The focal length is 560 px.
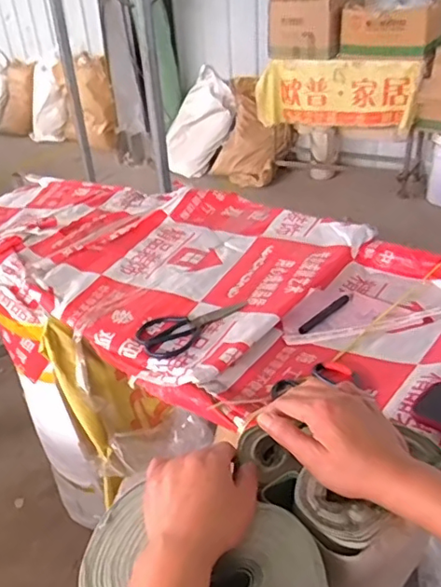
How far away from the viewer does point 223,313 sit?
97.8 centimetres

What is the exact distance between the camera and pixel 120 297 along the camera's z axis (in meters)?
1.03

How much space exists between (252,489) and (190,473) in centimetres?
6.1

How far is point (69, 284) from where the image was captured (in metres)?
1.07

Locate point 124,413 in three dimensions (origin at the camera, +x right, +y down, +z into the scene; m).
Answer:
(-0.193, 0.239, 1.092)

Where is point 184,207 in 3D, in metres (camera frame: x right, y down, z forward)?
(-0.085, -0.186, 1.287)

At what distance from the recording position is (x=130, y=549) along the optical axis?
1.369ft

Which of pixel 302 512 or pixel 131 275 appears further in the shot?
pixel 131 275

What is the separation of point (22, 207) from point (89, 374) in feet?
1.84

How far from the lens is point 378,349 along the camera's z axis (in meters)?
0.90

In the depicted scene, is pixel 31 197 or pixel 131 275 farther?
pixel 31 197

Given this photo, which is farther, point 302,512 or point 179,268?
point 179,268

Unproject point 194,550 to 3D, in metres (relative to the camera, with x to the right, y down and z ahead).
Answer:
(-0.017, 0.174, 0.362)

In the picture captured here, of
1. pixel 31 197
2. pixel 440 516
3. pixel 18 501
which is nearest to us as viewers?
pixel 440 516

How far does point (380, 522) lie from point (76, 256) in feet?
2.81

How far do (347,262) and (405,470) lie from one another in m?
0.69

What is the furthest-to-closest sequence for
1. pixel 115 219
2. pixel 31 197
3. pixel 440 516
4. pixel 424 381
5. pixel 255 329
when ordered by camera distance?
1. pixel 31 197
2. pixel 115 219
3. pixel 255 329
4. pixel 424 381
5. pixel 440 516

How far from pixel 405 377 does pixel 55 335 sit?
59.3cm

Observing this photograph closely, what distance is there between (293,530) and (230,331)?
20.45 inches

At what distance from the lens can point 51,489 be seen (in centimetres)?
182.5

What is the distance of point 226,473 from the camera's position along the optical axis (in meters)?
0.42

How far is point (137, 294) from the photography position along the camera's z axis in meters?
1.03

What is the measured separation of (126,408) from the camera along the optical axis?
1093 mm
